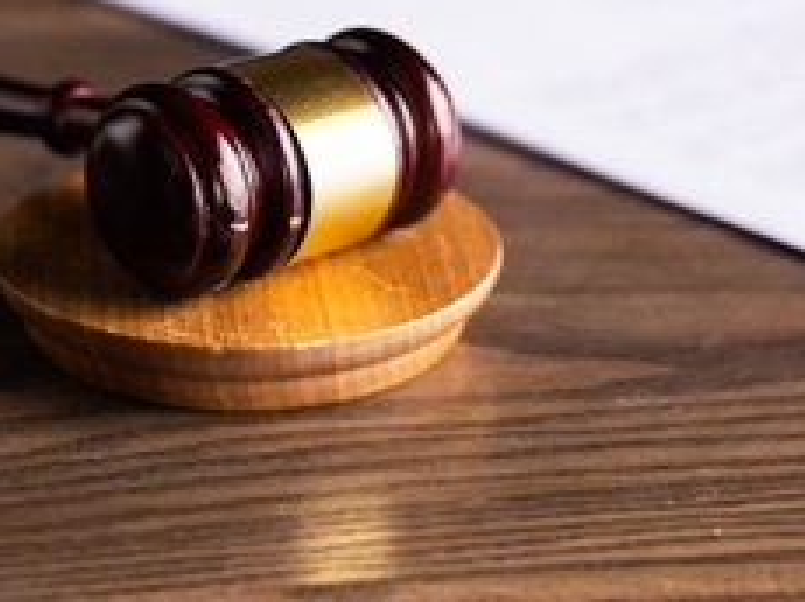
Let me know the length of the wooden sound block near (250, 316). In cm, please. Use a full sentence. The estimate for the length of the wooden sound block near (250, 316) is 9.6 cm.
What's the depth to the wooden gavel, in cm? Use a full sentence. From where the picture was taken, the wooden gavel is about 81.4 cm away.
